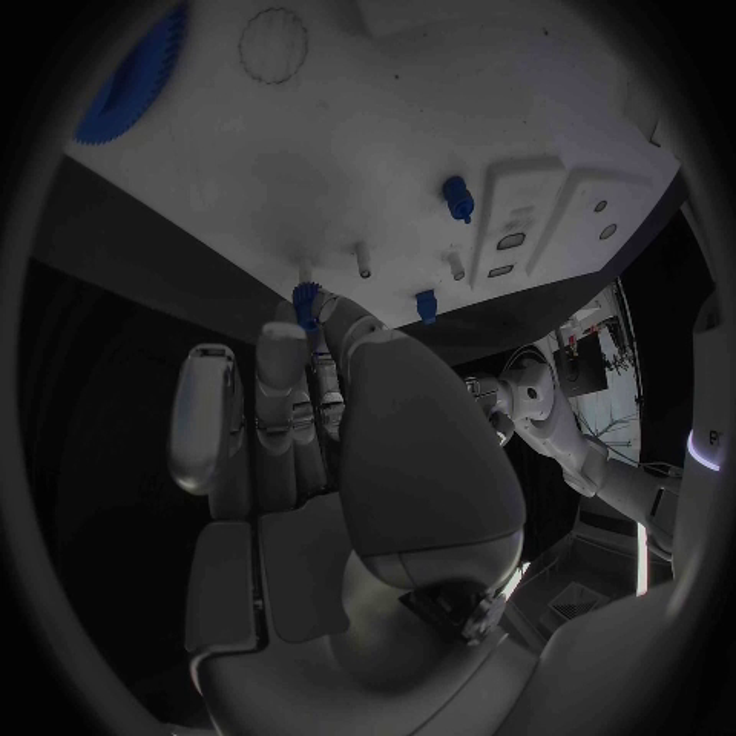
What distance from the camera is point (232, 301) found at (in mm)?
151

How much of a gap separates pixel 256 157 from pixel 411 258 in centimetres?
12.0

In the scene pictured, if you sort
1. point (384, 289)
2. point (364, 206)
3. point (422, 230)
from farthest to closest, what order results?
point (384, 289)
point (422, 230)
point (364, 206)

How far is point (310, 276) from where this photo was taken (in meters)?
0.139

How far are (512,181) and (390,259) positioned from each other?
0.097 m

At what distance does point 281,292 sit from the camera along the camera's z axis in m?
0.156

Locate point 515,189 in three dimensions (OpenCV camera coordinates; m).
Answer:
(0.093, -0.087, 0.086)

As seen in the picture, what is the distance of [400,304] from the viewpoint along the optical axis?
21.5 centimetres

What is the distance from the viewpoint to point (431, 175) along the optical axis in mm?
89

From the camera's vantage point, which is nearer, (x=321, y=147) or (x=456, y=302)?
(x=321, y=147)

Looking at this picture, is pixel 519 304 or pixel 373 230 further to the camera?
pixel 519 304

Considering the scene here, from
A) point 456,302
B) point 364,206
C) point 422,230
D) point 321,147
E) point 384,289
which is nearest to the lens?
point 321,147

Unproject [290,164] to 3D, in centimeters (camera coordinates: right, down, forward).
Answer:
(-3.3, -7.4, 7.3)

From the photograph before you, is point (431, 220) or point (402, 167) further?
point (431, 220)

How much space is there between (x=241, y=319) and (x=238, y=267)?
68mm

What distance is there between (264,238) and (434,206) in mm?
104

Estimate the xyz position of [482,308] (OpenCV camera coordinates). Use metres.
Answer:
(0.171, -0.066, 0.260)

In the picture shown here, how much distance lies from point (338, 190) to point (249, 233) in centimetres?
5.5

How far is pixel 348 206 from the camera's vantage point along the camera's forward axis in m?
0.101

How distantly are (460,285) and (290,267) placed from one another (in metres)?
0.166

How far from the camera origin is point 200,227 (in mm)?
83

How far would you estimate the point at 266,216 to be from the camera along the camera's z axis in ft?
0.308

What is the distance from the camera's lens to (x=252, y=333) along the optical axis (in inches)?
8.14
